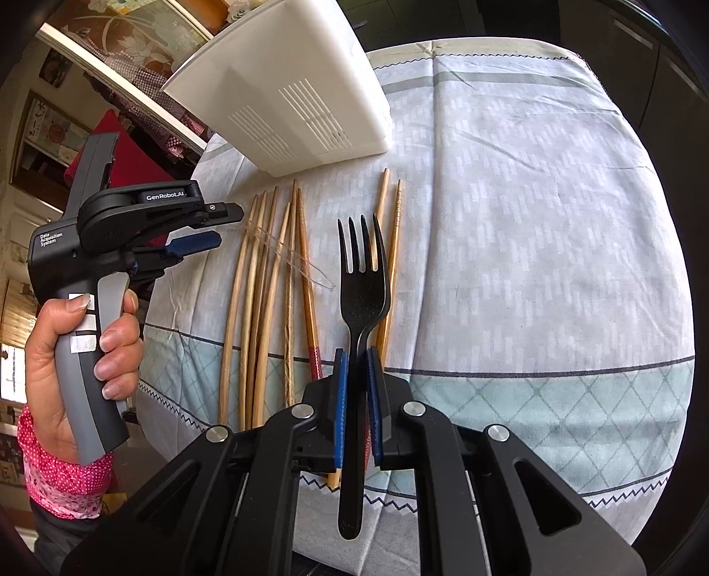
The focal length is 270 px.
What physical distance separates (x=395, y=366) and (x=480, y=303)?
0.07 m

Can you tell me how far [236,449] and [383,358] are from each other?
0.11 m

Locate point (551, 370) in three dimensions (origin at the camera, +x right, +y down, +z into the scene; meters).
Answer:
(0.116, 0.045, 0.124)

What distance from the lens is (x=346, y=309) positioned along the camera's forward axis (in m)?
0.14

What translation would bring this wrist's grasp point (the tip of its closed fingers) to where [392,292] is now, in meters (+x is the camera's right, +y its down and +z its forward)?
(0.026, -0.037, 0.050)

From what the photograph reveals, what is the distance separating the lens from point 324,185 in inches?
9.11

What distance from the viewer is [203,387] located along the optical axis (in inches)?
9.08

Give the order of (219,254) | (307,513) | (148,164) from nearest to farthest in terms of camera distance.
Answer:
(307,513)
(219,254)
(148,164)

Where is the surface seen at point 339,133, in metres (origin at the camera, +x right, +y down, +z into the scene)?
(-0.010, -0.128, 0.193)

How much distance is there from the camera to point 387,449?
67mm

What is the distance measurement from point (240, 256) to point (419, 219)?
0.554 feet

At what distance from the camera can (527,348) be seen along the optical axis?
0.440 ft

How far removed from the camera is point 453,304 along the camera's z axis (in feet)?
0.53

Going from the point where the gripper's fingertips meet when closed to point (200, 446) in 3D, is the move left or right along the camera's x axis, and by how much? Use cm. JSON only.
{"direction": "left", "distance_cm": 4.4}

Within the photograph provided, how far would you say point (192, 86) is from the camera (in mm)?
131

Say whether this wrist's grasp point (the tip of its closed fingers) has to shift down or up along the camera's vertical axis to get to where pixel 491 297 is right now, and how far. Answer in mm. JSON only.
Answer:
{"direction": "up", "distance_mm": 34}

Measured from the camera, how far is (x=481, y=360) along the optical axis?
144 mm

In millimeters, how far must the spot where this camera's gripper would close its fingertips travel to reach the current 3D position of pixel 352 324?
21

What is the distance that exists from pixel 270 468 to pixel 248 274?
20.2 centimetres

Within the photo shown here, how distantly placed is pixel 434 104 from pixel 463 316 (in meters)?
0.20

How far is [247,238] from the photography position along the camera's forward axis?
0.829 ft

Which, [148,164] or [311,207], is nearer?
[311,207]

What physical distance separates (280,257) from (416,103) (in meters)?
0.20

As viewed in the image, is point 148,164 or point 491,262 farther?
point 148,164

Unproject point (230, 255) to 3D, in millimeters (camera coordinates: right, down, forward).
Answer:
(-125, -38, 261)

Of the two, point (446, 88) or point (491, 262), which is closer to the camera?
point (491, 262)

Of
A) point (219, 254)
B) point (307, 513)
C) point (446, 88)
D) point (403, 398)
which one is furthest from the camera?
point (219, 254)
